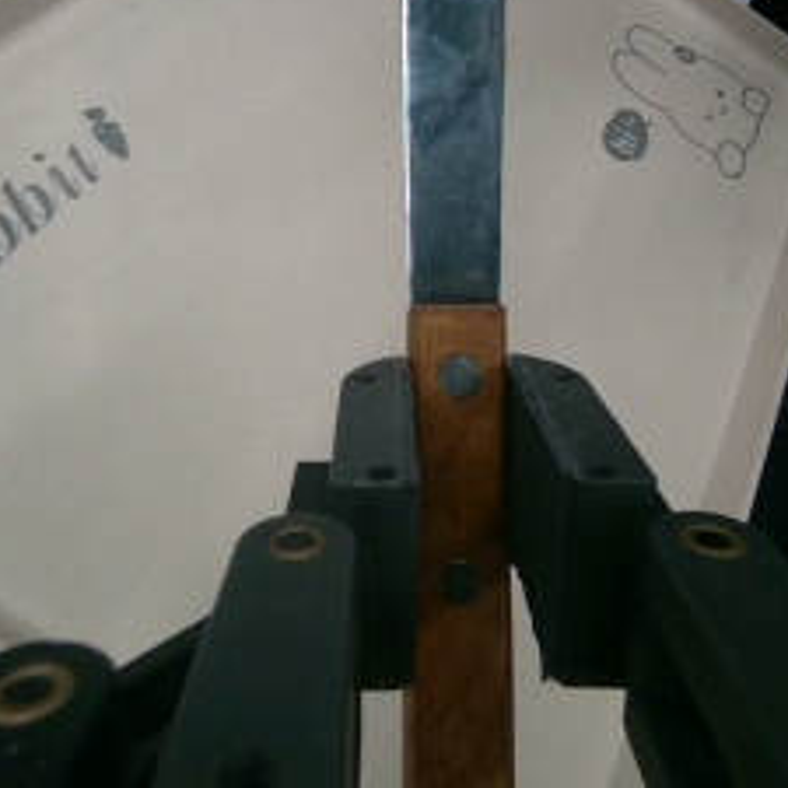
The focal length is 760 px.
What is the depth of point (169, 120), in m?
0.235
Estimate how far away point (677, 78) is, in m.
0.331
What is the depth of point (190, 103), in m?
0.240
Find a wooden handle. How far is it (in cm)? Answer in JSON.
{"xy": [460, 698], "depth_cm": 9.8}
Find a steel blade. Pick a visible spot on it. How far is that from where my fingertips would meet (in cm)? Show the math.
Where the fingertips would meet: at (460, 418), depth ≈ 11.4 cm
Steel blade: at (460, 218), depth ≈ 10.1 cm
Ahead = object depth − fingertip depth = 10.1 − 11.4 = -1.3 cm
Right of the fingertips ≈ -0.1 cm
Down from the fingertips ≈ -2.7 cm
Straight-line distance = √(ahead² + right² + down²) = √((-1.3)² + (-0.1)² + (-2.7)²) = 3.0 cm
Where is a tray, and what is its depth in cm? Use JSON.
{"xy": [33, 281], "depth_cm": 19.8}
